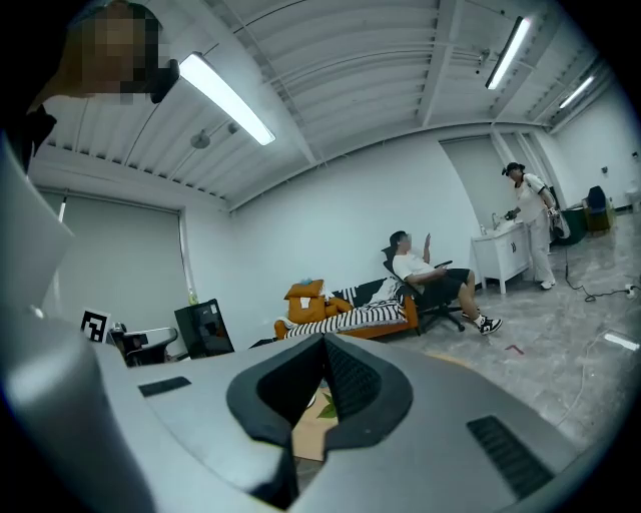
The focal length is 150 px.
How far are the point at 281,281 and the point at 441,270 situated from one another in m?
2.252

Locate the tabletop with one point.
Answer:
(312,428)

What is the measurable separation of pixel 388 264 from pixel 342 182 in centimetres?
142.8

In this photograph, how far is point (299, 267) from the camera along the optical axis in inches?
95.59

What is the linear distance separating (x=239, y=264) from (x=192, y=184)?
159.8 cm

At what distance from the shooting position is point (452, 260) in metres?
1.789

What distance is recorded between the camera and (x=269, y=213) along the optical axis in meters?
2.584

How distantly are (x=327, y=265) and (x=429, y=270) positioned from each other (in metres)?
1.390

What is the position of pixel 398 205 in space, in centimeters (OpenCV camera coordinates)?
(111.8, -76.1, 201.6)

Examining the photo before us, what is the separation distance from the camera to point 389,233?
2061mm

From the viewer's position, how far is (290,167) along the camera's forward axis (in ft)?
7.542

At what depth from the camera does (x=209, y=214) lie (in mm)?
2250

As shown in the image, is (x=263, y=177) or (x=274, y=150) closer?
(x=274, y=150)

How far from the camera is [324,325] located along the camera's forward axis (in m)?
1.737

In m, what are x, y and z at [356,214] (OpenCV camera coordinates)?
(0.515, -0.644, 2.189)

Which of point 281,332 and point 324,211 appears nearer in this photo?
point 281,332

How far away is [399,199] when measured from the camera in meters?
2.009

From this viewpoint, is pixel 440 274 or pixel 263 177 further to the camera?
pixel 263 177
